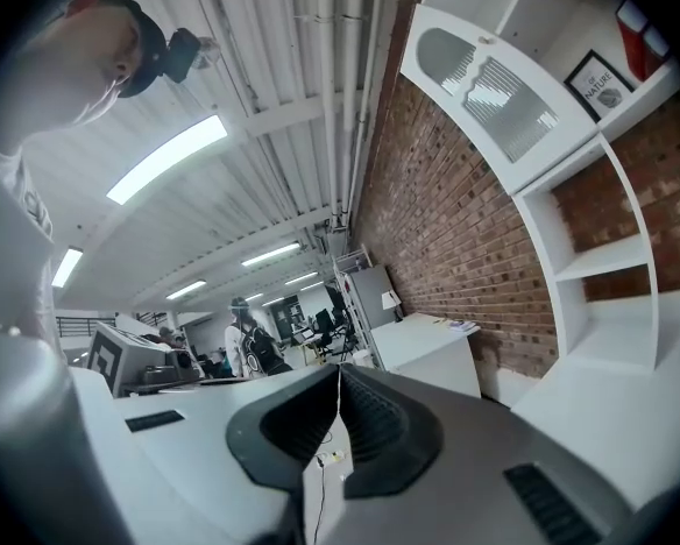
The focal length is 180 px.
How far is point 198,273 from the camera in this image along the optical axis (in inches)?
124.38

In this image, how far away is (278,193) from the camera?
92.13 inches

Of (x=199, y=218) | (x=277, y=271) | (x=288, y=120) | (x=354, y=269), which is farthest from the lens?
(x=277, y=271)

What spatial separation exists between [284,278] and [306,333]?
1616 mm

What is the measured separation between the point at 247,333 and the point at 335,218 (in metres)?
2.19

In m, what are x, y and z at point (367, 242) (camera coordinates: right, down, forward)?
(0.467, -0.512, 2.984)

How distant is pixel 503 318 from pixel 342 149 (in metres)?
2.05

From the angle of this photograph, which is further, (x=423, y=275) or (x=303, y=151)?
(x=303, y=151)

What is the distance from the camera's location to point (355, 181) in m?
2.01

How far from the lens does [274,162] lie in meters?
1.82

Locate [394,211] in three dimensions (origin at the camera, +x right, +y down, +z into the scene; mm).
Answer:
(542, -620, 1691)

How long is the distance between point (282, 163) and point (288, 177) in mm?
263

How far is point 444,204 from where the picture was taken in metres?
1.00

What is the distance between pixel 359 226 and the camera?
3100 mm

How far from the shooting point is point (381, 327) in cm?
194.0

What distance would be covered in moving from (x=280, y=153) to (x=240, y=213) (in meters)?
1.16

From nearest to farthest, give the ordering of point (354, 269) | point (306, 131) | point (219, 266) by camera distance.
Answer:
point (306, 131)
point (354, 269)
point (219, 266)

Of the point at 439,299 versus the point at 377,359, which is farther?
the point at 377,359

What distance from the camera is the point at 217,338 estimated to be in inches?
148.96

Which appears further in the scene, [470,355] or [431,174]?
[431,174]

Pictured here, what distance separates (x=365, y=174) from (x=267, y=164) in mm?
1163

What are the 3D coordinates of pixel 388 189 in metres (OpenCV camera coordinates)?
(0.474, -0.830, 1.633)

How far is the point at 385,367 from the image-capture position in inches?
35.18
